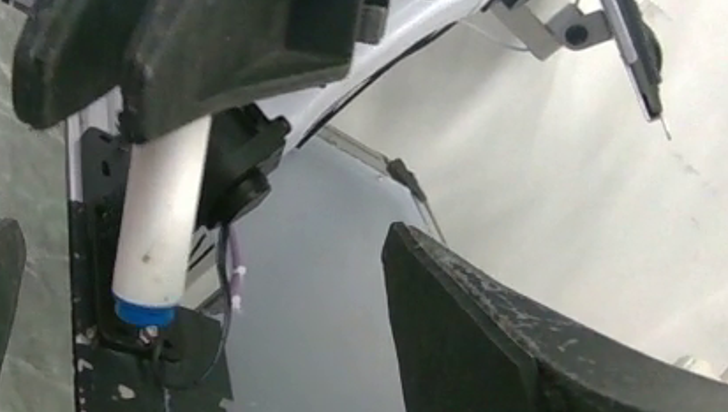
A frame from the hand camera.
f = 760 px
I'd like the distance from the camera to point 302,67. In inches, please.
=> I'd say 6 in.
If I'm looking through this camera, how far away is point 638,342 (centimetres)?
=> Approximately 227 cm.
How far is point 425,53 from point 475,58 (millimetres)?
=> 85 mm
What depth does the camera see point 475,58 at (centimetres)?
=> 118 cm from the camera.
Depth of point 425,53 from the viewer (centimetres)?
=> Its depth is about 114 cm.
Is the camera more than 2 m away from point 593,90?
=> no
